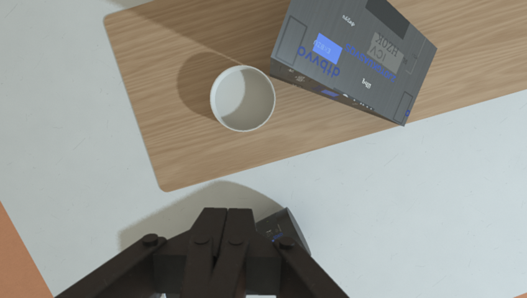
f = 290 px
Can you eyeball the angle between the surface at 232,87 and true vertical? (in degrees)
90
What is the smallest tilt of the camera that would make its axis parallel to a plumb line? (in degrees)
7
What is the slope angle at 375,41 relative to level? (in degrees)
33
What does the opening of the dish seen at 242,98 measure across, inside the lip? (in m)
0.072
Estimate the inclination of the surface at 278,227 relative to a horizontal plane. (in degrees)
47
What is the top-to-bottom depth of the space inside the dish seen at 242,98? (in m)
0.020
